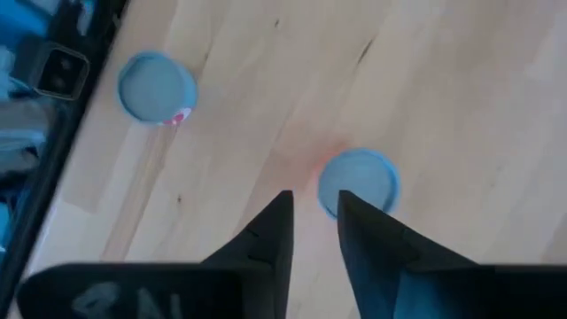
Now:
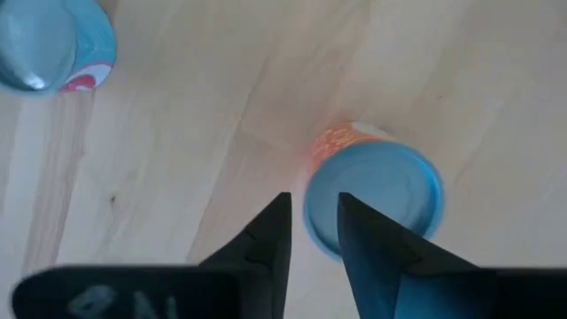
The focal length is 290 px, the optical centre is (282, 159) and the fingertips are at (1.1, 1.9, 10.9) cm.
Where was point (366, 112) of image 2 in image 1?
[355, 135]
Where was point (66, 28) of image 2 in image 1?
[176, 87]
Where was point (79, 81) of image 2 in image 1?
[176, 118]
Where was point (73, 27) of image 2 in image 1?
[181, 84]
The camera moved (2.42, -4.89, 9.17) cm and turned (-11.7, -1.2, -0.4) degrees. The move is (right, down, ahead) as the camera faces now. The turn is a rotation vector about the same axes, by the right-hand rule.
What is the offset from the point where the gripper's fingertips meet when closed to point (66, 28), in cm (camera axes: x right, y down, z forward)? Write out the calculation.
Same point in image 1: (176, 87)
Lens distortion: small
Without the rotation = (176, 87) rotated by (11.7, 1.2, 0.4) degrees = (176, 20)
Disparity in x = 176 - 66 = 110 px
Pixels from centre = 176 - 282 = -106 px
Depth = (focal length · move right - pixels from centre · move ahead) / disparity = (290 · 2.42 - (-106) · 9.17) / 110 = (701.8 - (-972.02)) / 110 = 1673.82 / 110 = 15.2 cm
Right of the camera ≈ -11.5 cm
Down from the camera ≈ -6.9 cm
From the fingertips = (right, down, depth) - fingertips = (-11.5, -6.9, 15.2) - (1.1, 1.9, 10.9) = (-12.6, -8.8, 4.3) cm
Would the fingertips close on that exact spot? no
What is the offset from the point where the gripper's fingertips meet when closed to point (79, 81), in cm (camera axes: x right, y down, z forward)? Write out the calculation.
Same point in image 1: (176, 118)
Lens distortion: small
Without the rotation = (176, 118) rotated by (11.7, 1.2, 0.4) degrees = (178, 55)
Disparity in x = 178 - 79 = 99 px
Pixels from centre = 178 - 282 = -104 px
Depth = (focal length · move right - pixels from centre · move ahead) / disparity = (290 · 2.42 - (-104) · 9.17) / 99 = (701.8 - (-953.68)) / 99 = 1655.48 / 99 = 16.7 cm
Right of the camera = (x - centre x) · depth / focal length = (79 - 282) · 16.7 / 290 = -11.7 cm
Down from the camera = (y - centre y) · depth / focal length = (81 - 159) · 16.7 / 290 = -4.5 cm
From the fingertips = (right, down, depth) - fingertips = (-11.7, -4.5, 16.7) - (1.1, 1.9, 10.9) = (-12.8, -6.4, 5.8) cm
Would the fingertips close on that exact spot? no
